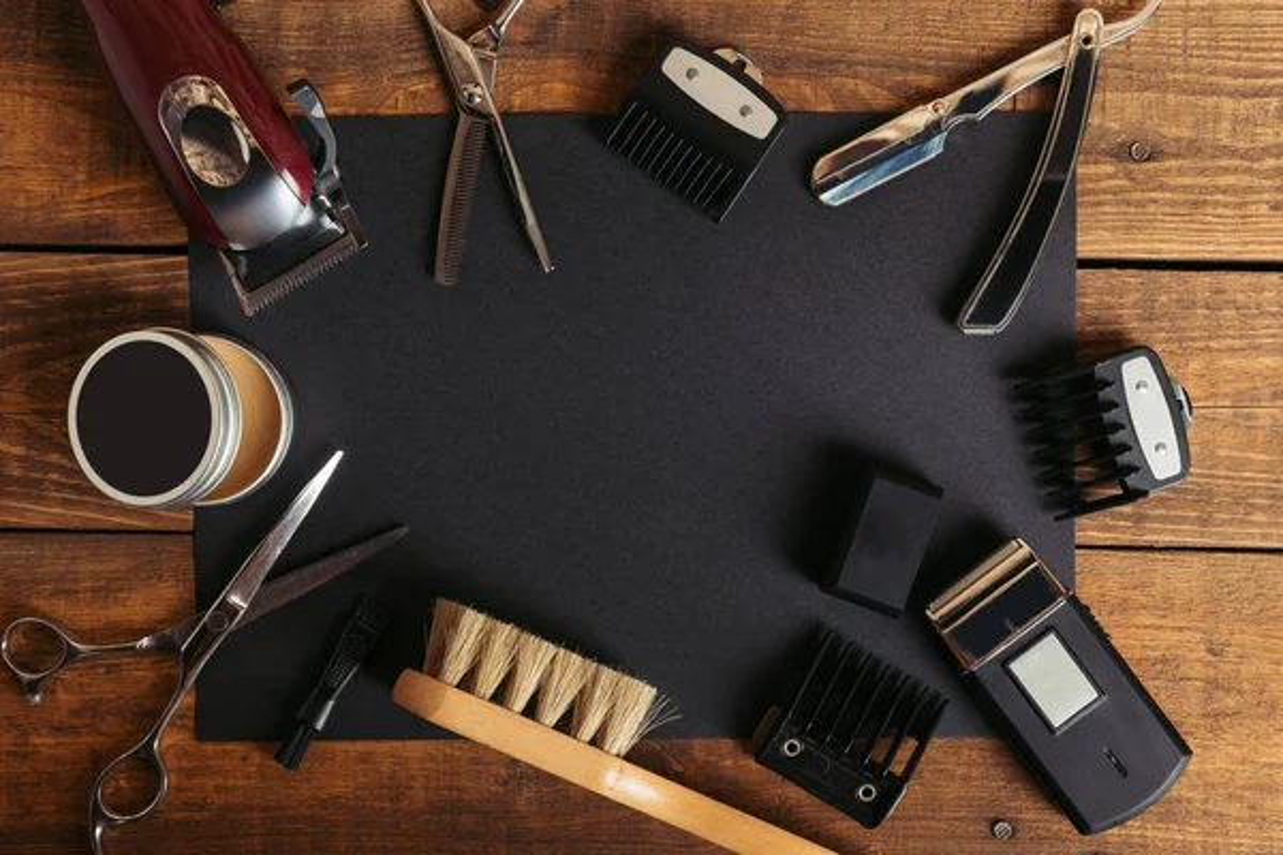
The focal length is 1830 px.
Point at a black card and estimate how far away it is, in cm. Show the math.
Position in the image: (634, 417)
Edge pixels: (197, 514), (1070, 321)
Size in the image = √((1070 - 197)² + (514 - 321)²) = 894 px
Real size ≈ 30.6 cm
Depth = focal length × real size / size in the image = 1830 × 30.6 / 894 = 62.6 cm
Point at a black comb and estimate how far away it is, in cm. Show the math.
Position in the image: (852, 732)
Edge pixels: (798, 785), (905, 674)
Size in the image = √((905 - 798)² + (785 - 674)²) = 154 px
Real size ≈ 5.2 cm
Depth = focal length × real size / size in the image = 1830 × 5.2 / 154 = 61.8 cm
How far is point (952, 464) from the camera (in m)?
0.63
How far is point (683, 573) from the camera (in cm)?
62.9
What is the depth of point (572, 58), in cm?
62.4
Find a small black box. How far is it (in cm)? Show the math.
Position in the image: (884, 539)
Edge pixels: (862, 603), (907, 477)
Size in the image = √((907 - 862)² + (603 - 477)²) = 134 px
Real size ≈ 4.5 cm
Depth = focal length × real size / size in the image = 1830 × 4.5 / 134 = 61.5 cm
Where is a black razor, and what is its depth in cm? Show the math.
Position in the image: (1059, 689)
Edge pixels: (971, 571), (1147, 806)
Size in the image = √((1147 - 971)² + (806 - 571)²) = 294 px
Real size ≈ 9.9 cm
Depth = focal length × real size / size in the image = 1830 × 9.9 / 294 = 61.6 cm
